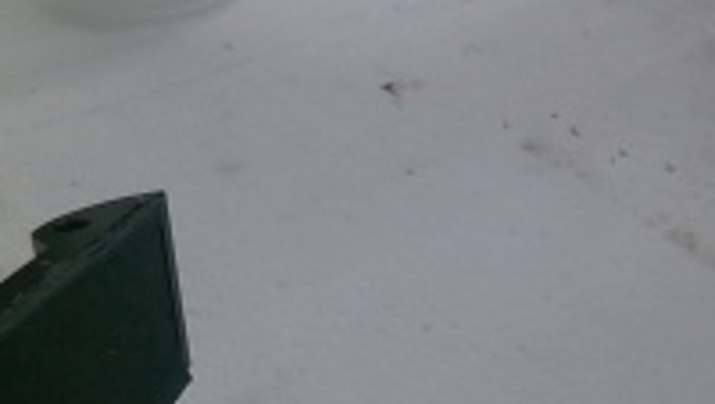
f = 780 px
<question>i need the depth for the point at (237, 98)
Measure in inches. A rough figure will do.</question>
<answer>9 in</answer>
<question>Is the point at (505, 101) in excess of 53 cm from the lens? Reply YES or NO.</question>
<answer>NO</answer>
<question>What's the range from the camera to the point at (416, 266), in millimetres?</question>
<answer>183 mm</answer>
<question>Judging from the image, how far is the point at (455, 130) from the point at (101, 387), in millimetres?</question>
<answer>163 mm</answer>
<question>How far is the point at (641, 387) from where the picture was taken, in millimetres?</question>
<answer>155 mm</answer>
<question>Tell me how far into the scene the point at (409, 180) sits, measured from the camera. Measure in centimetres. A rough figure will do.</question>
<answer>21 cm</answer>
